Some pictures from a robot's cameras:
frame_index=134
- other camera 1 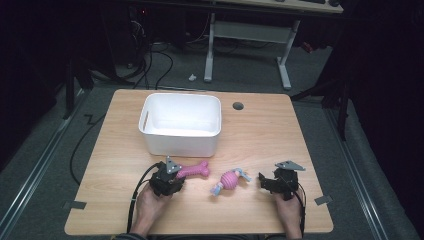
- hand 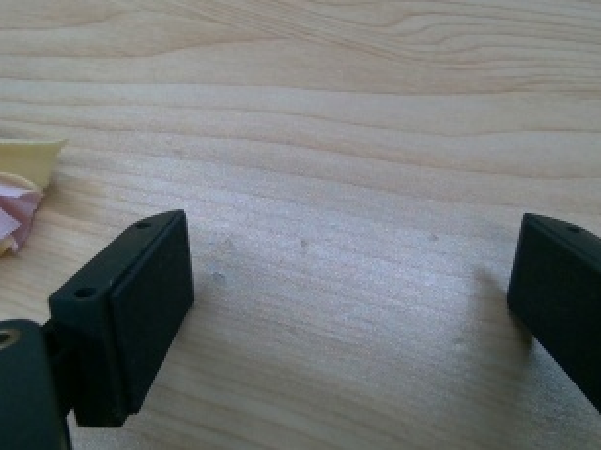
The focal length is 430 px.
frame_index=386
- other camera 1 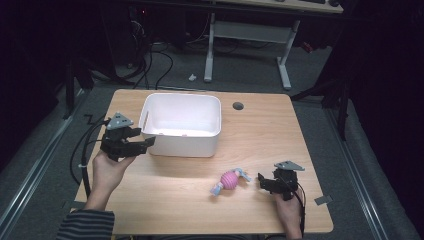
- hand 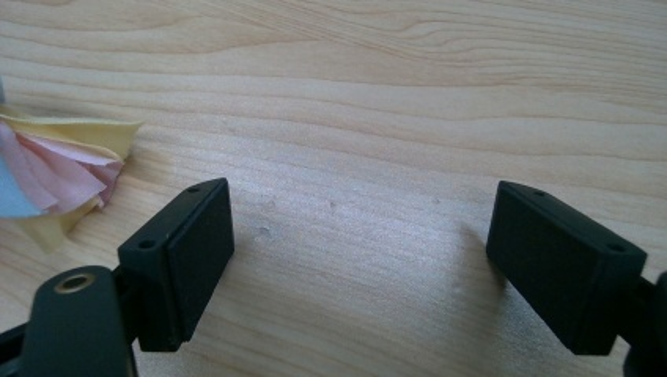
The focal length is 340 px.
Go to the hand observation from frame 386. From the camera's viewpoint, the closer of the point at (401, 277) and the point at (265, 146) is the point at (401, 277).
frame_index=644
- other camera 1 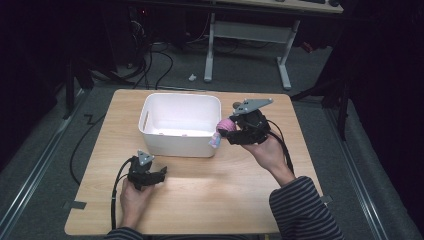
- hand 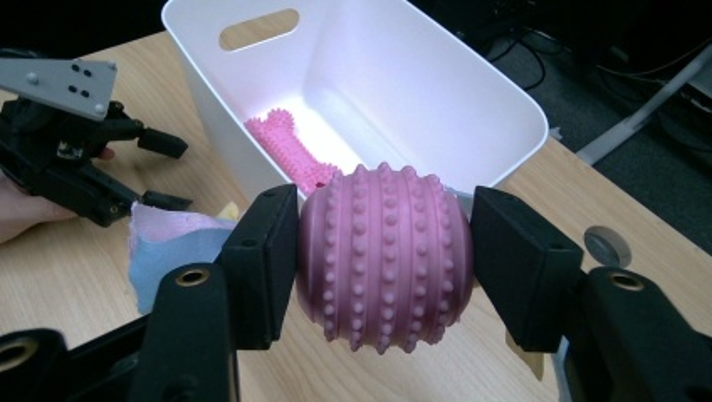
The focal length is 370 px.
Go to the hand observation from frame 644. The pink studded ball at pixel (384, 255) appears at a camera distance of 4 inches.
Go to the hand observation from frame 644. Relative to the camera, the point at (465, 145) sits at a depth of 13 inches.
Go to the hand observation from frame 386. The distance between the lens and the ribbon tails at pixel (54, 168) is 4 inches.
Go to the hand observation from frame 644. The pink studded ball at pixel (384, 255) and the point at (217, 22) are 12 inches apart.
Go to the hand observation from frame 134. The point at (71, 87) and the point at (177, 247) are 3 inches apart.
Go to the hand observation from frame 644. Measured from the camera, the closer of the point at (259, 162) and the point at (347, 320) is the point at (347, 320).
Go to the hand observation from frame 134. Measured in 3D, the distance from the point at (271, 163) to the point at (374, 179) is 1 inch.
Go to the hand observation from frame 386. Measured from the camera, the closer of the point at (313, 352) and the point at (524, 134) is the point at (313, 352).
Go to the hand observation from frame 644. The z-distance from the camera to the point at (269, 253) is 3 inches.
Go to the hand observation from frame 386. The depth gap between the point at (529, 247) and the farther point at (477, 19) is 3 inches.
